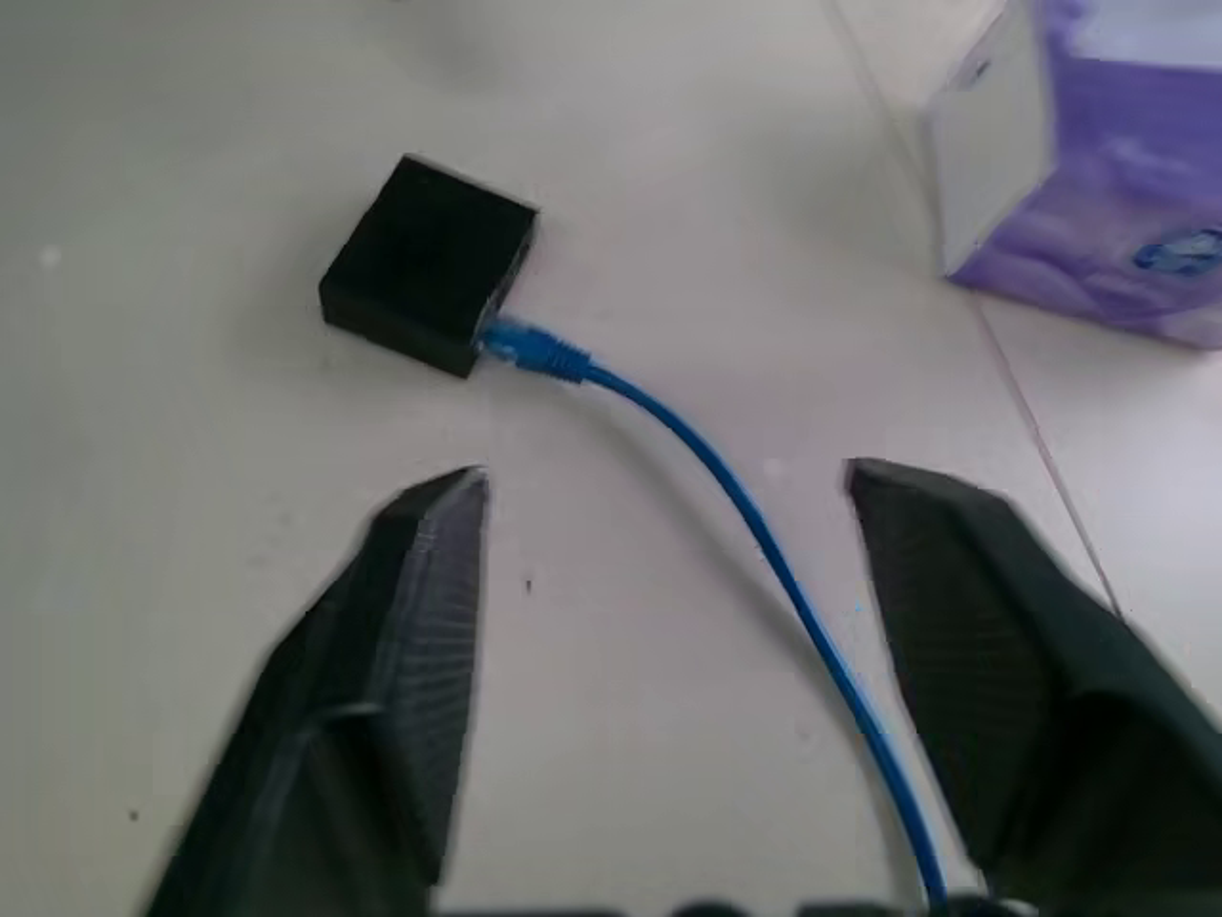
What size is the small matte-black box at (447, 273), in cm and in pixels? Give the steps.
True size ≈ 4.5 cm
Opposite edges: (356, 230), (501, 299)
Size in the image = √((501 − 356)² + (299 − 230)²) = 161 px
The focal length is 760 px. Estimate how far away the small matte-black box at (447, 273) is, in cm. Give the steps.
Distance from the camera = focal length × true size ÷ size in the image = 760 × 4.5 ÷ 161 = 21.2 cm
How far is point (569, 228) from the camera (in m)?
0.242
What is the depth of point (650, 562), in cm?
19.9
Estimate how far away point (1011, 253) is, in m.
0.262
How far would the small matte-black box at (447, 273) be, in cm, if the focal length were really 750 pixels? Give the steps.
Distance from the camera = focal length × true size ÷ size in the image = 750 × 4.5 ÷ 161 = 21.0 cm
